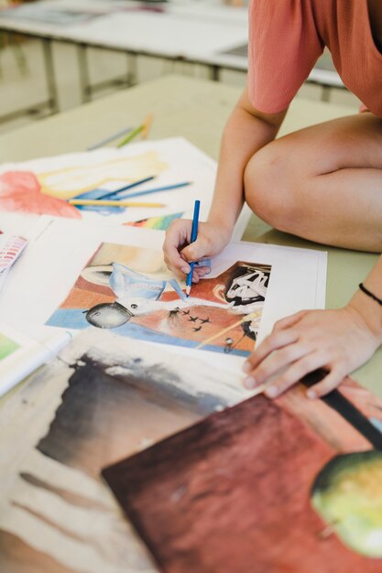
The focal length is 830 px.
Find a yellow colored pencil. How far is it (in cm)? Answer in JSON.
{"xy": [111, 203], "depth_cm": 145.2}
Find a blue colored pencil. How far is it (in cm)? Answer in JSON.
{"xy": [192, 241], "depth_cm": 123.7}
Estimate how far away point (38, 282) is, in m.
1.23
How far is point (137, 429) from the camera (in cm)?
98.8
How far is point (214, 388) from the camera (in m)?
1.04
